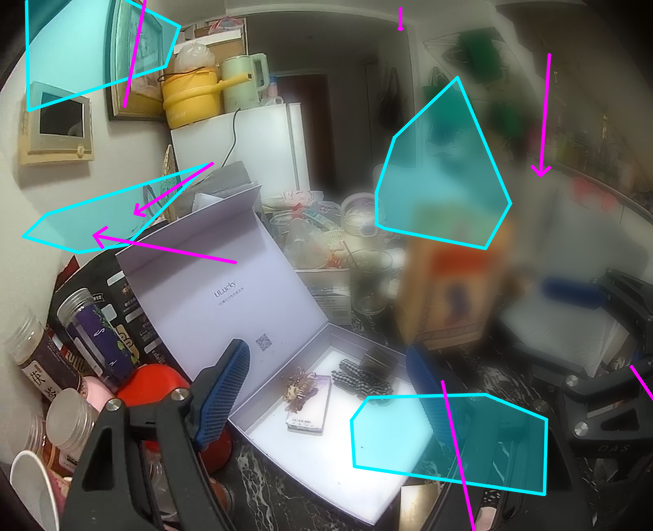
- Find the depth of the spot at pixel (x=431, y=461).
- approx. 0.240 m
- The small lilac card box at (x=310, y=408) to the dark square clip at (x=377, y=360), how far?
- approx. 0.117 m
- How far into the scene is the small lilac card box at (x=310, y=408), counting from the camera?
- approx. 0.316 m
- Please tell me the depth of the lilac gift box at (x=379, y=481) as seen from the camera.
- approx. 0.228 m
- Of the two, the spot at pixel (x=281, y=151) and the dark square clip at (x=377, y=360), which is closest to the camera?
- the dark square clip at (x=377, y=360)
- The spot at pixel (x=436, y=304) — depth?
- approx. 0.342 m
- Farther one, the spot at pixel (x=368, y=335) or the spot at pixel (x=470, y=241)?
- the spot at pixel (x=368, y=335)
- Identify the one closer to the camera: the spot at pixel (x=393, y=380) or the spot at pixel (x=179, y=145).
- the spot at pixel (x=393, y=380)
